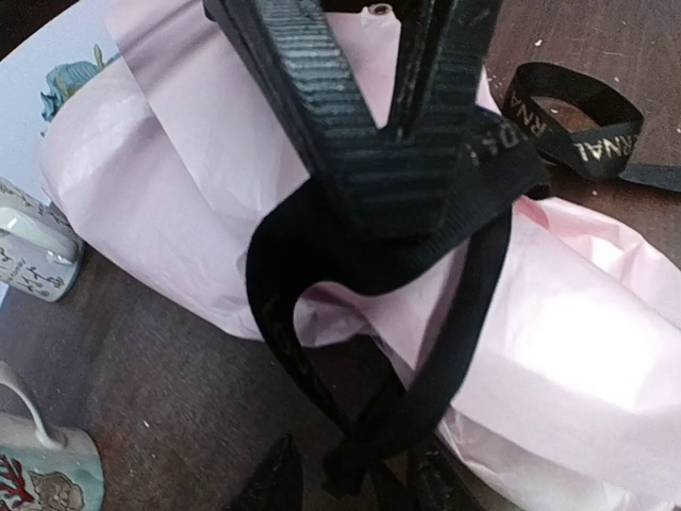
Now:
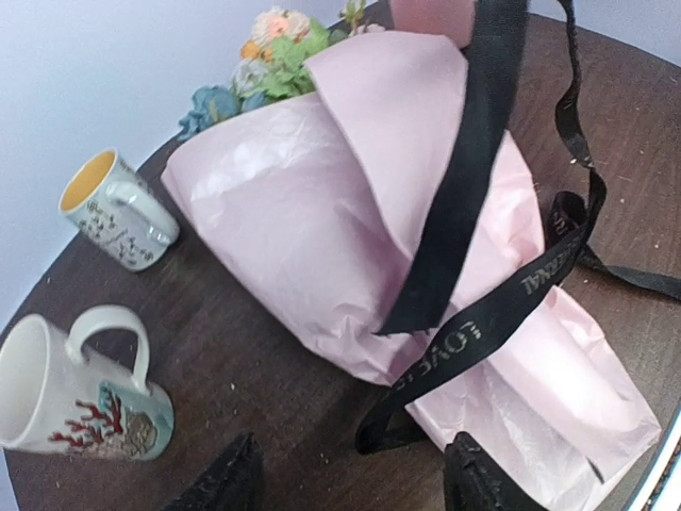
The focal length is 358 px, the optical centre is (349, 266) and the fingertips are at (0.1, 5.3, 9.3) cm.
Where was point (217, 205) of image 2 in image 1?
[89, 190]
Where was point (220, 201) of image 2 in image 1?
[92, 183]
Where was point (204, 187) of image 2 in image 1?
[71, 174]
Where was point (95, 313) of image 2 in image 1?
out of view
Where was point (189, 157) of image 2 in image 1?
[50, 145]
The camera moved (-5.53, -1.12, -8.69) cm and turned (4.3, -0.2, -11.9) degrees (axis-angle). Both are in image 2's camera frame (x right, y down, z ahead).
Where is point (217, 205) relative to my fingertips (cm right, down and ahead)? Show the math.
Match in image 1: (89, 190)
Lens distortion: too large to triangulate
Depth by eye ~ 26.3 cm
Right of the camera ~ -10.3 cm
Down from the camera ~ -4.7 cm
From the fingertips = (right, down, depth) - fingertips = (-10.3, -4.7, 26.3) - (0.1, 5.3, 9.3) = (-10.4, -10.0, 17.0) cm
Between the fingers? no
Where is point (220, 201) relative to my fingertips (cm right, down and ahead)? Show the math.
Match in image 1: (92, 183)
Lens distortion: too large to triangulate
Depth by eye ~ 26.4 cm
Right of the camera ~ -10.0 cm
Down from the camera ~ -5.0 cm
From the fingertips = (right, down, depth) - fingertips = (-10.0, -5.0, 26.4) - (0.1, 5.3, 9.3) = (-10.1, -10.3, 17.1) cm
Between the fingers? no
